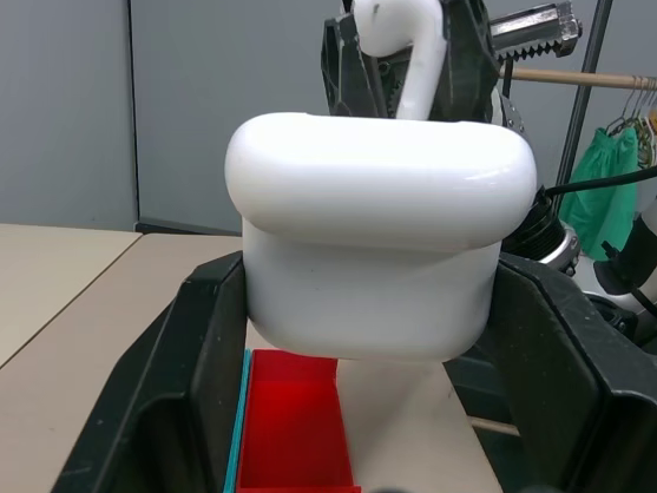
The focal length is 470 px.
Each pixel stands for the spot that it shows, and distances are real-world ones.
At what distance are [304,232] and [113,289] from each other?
1.611ft

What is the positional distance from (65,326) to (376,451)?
31.7 cm

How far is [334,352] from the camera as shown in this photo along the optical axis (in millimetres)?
93

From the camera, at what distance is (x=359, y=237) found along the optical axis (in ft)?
0.248

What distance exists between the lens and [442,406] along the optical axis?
0.340 metres

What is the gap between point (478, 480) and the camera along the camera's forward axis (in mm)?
279

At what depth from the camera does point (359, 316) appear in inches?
3.49

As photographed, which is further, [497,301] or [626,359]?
[497,301]

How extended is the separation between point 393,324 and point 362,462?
23.2 centimetres

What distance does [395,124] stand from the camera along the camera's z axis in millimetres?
76

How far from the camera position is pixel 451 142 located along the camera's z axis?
73mm

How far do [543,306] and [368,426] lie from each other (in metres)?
0.270

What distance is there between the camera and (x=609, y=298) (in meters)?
0.320

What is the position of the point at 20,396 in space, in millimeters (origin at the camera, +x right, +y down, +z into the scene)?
(-229, 112, 339)

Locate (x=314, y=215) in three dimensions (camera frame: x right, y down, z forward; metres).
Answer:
(-0.002, -0.005, 0.073)

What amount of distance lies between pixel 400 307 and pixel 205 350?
0.124 feet

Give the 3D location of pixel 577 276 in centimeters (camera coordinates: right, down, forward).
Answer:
(17.6, 2.1, 33.0)

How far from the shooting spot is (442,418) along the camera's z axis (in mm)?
328

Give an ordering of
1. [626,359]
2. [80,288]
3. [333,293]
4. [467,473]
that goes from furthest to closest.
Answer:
1. [80,288]
2. [467,473]
3. [333,293]
4. [626,359]

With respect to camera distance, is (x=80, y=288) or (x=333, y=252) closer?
(x=333, y=252)

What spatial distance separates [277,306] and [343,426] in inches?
10.07

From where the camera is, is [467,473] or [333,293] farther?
[467,473]

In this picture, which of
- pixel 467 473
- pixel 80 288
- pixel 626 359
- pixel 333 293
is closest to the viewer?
pixel 626 359
